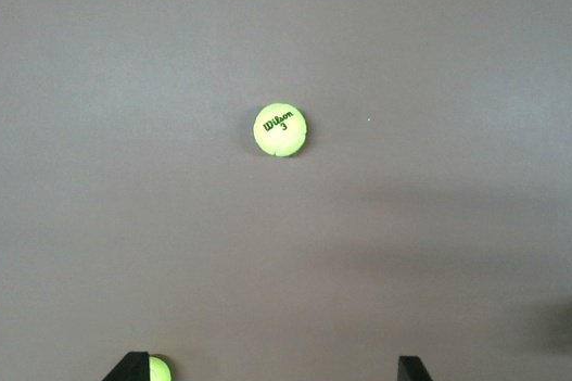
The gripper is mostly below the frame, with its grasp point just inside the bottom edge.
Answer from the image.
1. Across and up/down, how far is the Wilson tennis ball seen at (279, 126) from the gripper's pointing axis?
17 mm to the left, then 148 mm up
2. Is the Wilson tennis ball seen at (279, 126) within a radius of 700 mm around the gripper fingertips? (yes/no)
yes
